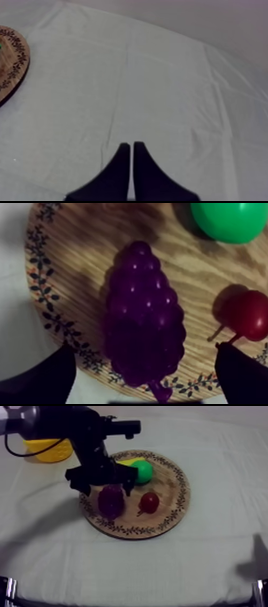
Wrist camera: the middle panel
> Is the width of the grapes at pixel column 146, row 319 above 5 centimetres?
yes
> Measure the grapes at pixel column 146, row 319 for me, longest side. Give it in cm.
10.8 centimetres
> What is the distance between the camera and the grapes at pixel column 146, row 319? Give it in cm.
15.6 centimetres
